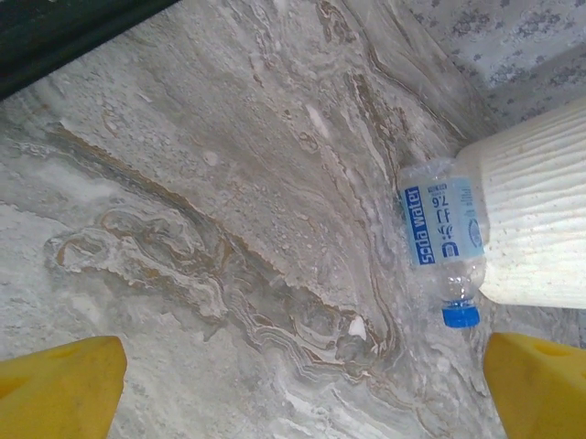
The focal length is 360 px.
Only counting the approach direction, the blue-labelled bottle is forward of the fingertip plane by 22.6 cm.
The lateral shift required before the jaws line up with the blue-labelled bottle is 13.0 cm right.
